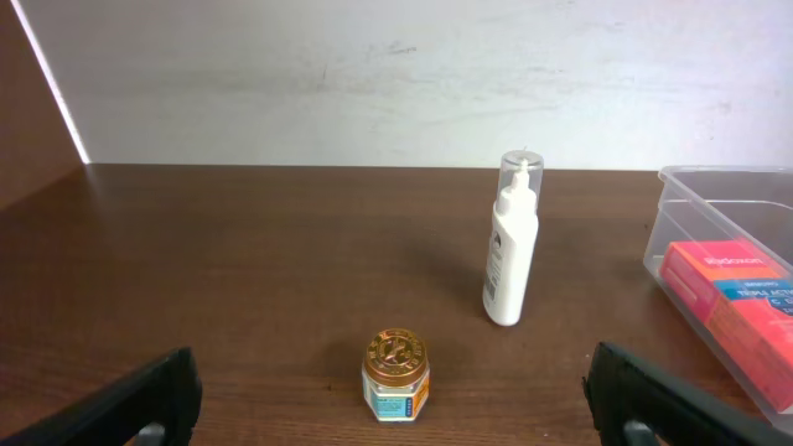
Assuming the small gold-lidded jar stays put, should the white squeeze bottle be carried down or up in the picture to reach it? Down
Across the image, toward the small gold-lidded jar, which way does the white squeeze bottle need to go? Left or right? Left
